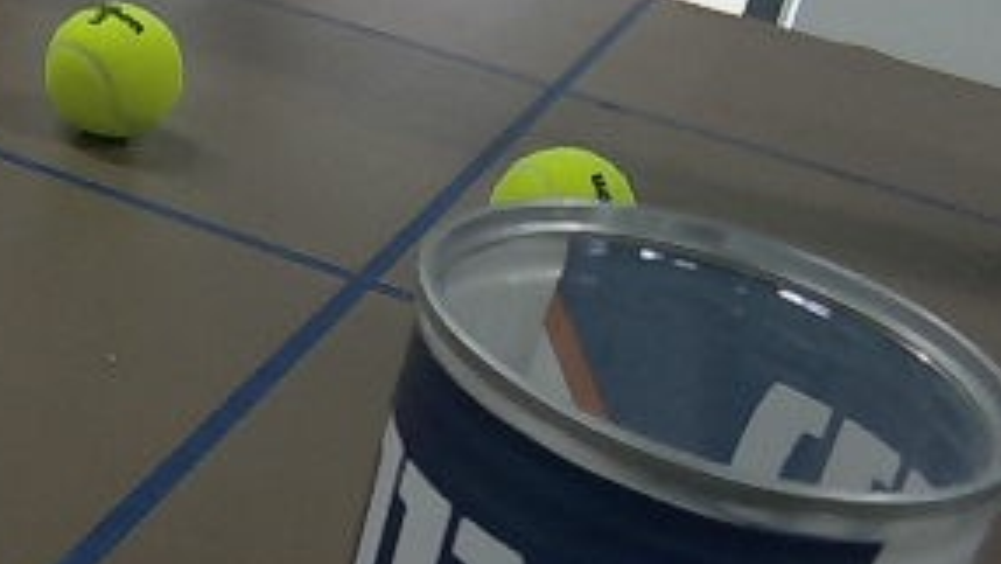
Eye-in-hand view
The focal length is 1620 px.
Question: Guess how far the yellow-green felt tennis ball seen at column 117, row 61 is from the lens. [inches] A rough figure will do.
Answer: 31 inches

Question: How wide does the hand have to open to take the yellow-green felt tennis ball seen at column 117, row 61, in inches? A rough figure will do.
Answer: 3 inches

